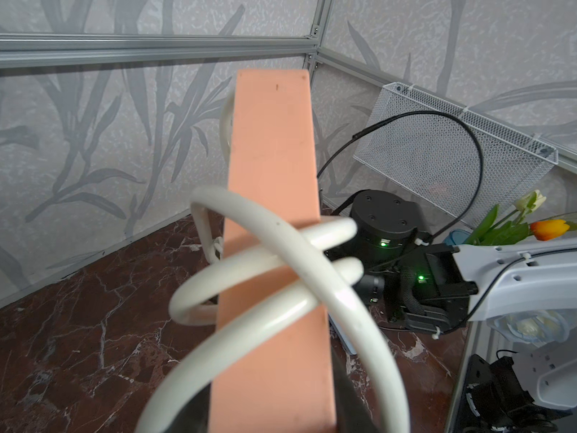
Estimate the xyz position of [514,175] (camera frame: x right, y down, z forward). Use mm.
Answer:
(471, -80, 537)

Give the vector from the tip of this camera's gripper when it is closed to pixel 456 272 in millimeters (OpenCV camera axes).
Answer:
(177, 4, 164)

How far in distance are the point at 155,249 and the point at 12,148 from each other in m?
0.301

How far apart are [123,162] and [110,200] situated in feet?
0.288

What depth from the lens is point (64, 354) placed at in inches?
15.51

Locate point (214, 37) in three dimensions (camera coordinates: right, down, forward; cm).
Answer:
(-15.3, -34.2, 48.4)

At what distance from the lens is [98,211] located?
1.651ft

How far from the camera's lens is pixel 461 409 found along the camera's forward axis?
485 mm

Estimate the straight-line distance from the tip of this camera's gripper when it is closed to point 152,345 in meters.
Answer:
0.456

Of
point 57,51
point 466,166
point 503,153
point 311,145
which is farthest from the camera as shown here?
point 466,166

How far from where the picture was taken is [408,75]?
2.088ft

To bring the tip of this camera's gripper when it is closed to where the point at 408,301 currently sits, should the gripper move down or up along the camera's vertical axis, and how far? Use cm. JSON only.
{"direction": "down", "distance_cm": 3.0}

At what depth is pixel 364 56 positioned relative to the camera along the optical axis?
2.229 ft

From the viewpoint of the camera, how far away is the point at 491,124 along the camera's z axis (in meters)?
0.548

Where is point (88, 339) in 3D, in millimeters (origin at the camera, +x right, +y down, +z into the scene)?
(-363, 208, 418)

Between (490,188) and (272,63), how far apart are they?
612mm

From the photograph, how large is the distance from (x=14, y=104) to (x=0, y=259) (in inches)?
10.62

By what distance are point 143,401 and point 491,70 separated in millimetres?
894

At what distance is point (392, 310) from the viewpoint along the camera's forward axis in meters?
0.268

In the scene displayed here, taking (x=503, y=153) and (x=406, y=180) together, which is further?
(x=406, y=180)

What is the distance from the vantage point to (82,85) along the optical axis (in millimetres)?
374

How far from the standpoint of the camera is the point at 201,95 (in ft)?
1.811

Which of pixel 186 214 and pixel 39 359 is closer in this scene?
pixel 39 359

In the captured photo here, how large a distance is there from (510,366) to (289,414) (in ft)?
1.810

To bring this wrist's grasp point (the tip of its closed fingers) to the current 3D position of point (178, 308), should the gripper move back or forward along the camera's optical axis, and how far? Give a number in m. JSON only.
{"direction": "back", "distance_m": 0.026}

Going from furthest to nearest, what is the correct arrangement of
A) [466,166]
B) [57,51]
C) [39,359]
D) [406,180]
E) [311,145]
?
[406,180]
[466,166]
[39,359]
[57,51]
[311,145]

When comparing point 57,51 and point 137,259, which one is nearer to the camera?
point 57,51
